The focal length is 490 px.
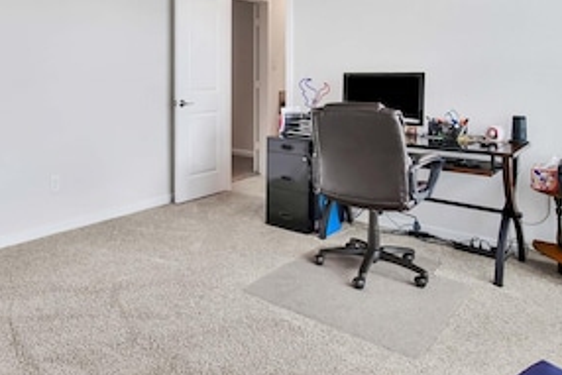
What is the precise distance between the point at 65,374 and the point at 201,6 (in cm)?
343

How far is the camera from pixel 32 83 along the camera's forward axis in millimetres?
3122

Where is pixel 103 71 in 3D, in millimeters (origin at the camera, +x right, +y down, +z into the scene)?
(-1439, -932, 3614)

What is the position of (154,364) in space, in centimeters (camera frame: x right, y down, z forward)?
(-54, 70, 206)

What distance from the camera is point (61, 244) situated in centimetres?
326

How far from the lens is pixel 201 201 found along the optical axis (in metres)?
4.61

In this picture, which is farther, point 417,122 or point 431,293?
point 417,122

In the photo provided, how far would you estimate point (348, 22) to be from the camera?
4.02 metres

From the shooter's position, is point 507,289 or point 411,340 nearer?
point 411,340

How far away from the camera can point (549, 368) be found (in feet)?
4.79

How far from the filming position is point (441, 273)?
10.8 ft

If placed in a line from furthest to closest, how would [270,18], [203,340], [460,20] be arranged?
[270,18] → [460,20] → [203,340]

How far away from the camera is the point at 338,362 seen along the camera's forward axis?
2.24 m

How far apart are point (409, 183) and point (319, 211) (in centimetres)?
114

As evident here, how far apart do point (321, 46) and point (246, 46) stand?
8.43ft

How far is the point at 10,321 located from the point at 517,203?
3.20 meters

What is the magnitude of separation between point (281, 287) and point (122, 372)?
111 centimetres

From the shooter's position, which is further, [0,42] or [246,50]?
[246,50]

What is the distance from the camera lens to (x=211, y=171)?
480 centimetres

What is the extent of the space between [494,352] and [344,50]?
2.49 metres

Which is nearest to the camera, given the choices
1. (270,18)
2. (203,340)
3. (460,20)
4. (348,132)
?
(203,340)

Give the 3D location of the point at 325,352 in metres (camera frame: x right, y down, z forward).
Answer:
(0.15, 0.67, 2.30)

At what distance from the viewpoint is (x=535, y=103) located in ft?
11.5
